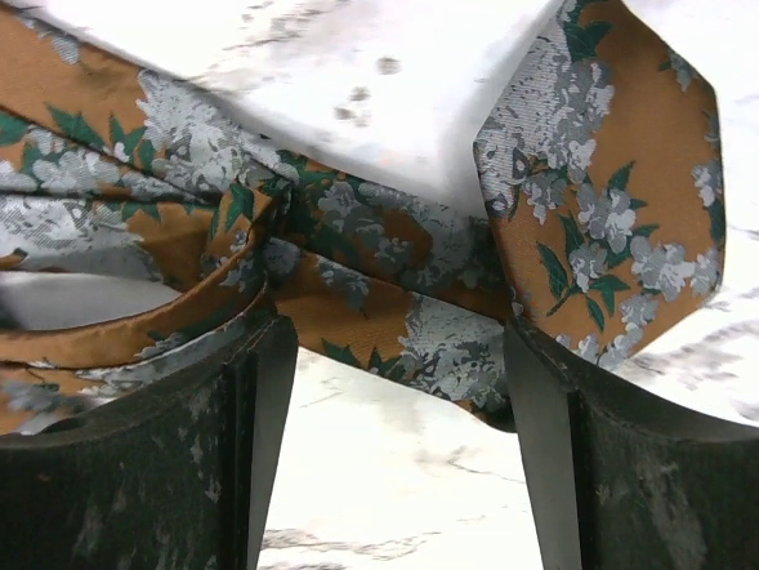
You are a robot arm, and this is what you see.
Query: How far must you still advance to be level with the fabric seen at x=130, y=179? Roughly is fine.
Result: 4 centimetres
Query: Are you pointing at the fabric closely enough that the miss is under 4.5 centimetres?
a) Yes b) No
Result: b)
